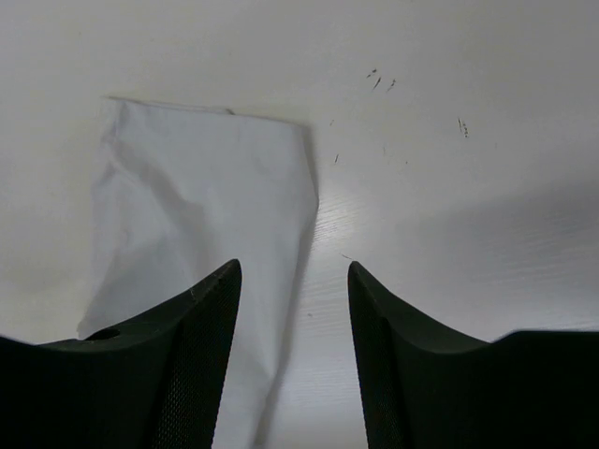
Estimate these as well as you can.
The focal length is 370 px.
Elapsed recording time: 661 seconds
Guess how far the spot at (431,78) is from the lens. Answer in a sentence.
Seen from the camera, the spot at (431,78) lies at a depth of 0.332 metres.
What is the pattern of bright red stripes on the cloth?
The cloth has no bright red stripes; it is a plain, pale colour.
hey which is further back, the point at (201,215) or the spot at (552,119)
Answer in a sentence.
Checking the point at (201,215) against the spot at (552,119), the farther from the camera turns out to be the point at (201,215).
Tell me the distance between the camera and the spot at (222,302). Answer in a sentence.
The z-distance from the camera to the spot at (222,302) is 0.117 metres.
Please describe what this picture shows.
The picture shows a pale cloth lying on a light-coloured surface with a few small dark marks, viewed from above with two black gripper fingers at the bottom edge.
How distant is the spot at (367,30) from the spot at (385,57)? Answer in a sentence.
The spot at (385,57) and the spot at (367,30) are 0.032 metres apart.
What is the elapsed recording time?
The elapsed recording time is 661 seconds.
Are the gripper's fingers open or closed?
The gripper's fingers are open.
